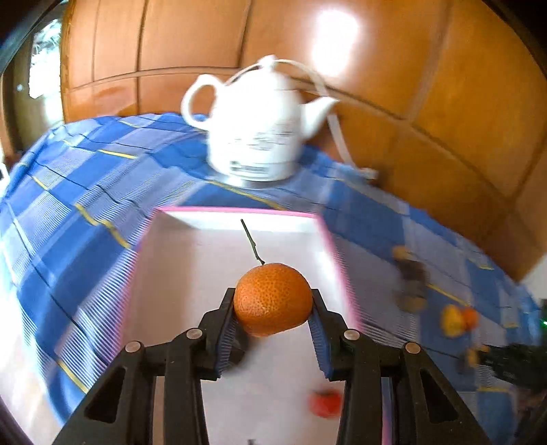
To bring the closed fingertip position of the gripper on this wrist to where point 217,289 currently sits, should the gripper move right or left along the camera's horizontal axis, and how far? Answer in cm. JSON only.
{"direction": "left", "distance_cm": 5.0}

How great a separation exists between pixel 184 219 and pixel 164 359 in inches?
7.10

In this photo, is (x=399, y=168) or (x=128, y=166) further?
(x=399, y=168)

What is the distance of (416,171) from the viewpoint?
369 mm

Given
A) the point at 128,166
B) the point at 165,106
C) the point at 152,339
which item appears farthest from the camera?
the point at 165,106

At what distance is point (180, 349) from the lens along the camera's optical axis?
0.203 feet

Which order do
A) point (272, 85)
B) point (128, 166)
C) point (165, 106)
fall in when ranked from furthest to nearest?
point (165, 106) > point (128, 166) > point (272, 85)

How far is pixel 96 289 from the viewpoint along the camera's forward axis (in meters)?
0.156

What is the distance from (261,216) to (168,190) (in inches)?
5.86

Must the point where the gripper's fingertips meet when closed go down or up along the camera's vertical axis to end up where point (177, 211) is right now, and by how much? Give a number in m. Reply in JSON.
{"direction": "up", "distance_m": 0.064}

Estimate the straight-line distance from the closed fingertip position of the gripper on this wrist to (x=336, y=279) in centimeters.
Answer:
8.5

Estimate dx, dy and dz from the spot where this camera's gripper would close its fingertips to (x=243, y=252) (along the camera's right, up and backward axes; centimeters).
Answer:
(-3.0, 2.0, -9.1)

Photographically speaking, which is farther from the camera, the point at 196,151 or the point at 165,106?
the point at 165,106

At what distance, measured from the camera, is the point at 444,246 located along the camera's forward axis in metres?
0.325

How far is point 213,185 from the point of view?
297 mm

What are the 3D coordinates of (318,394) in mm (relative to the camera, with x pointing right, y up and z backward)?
(35, -117, -123)

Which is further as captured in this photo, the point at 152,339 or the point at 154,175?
the point at 154,175

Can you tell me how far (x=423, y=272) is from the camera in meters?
0.231

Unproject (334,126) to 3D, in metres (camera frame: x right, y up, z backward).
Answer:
(0.133, 0.237, -0.384)

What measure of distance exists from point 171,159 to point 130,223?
16.0 cm

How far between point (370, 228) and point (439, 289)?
6.22 inches

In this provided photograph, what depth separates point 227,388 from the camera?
0.129 m

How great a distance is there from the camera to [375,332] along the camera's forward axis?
18.4cm

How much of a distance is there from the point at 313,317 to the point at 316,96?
0.428 m

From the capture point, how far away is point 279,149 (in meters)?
0.271

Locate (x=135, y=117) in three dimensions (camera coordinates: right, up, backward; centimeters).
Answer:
(-42.3, 37.4, -47.0)

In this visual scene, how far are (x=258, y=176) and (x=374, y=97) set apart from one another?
11.48 inches
